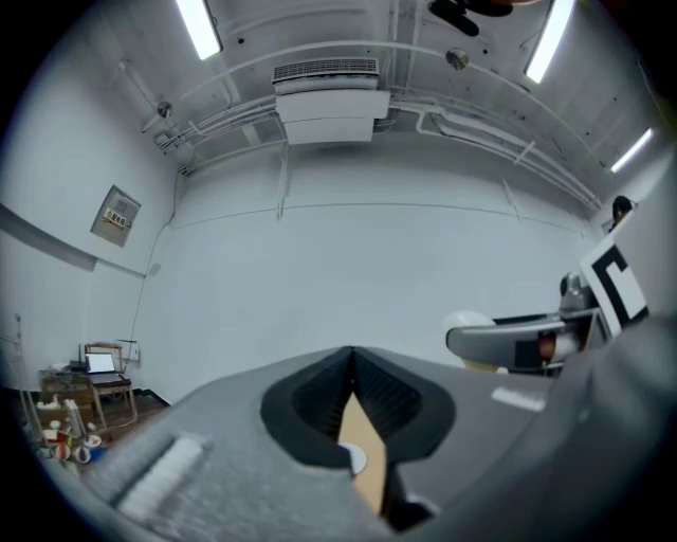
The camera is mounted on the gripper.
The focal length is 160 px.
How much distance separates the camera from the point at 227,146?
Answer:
1.36 meters
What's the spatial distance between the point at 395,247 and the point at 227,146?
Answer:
2.18 meters
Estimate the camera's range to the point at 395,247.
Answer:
1.15 meters
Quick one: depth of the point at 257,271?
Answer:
1.12 meters
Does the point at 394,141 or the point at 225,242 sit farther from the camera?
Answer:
the point at 394,141
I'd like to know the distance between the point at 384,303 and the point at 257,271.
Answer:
0.95 meters
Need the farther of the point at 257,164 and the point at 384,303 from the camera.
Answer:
the point at 257,164
